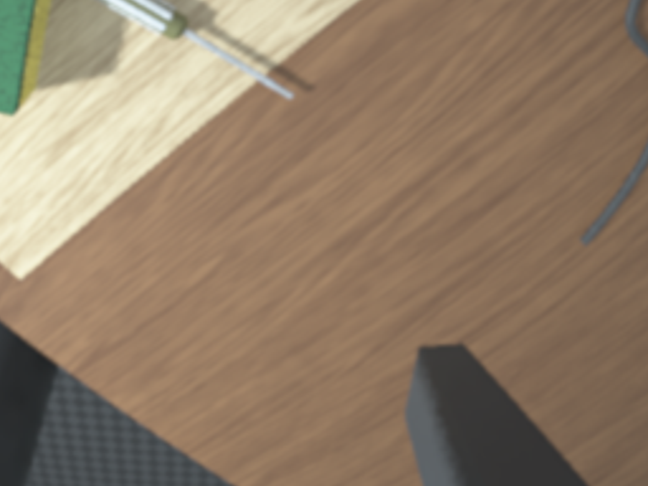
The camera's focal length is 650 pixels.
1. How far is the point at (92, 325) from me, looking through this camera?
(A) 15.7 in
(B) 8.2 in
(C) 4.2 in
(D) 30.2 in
A
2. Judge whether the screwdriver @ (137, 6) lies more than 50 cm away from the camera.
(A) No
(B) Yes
A
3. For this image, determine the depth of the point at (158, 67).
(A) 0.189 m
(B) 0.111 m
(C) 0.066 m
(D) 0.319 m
D
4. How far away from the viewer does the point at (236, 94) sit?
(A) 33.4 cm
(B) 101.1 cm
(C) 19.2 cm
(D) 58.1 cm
A
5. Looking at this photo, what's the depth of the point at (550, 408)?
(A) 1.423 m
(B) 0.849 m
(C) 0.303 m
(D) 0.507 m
D
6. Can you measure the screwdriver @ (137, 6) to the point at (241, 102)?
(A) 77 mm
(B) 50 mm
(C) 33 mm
A
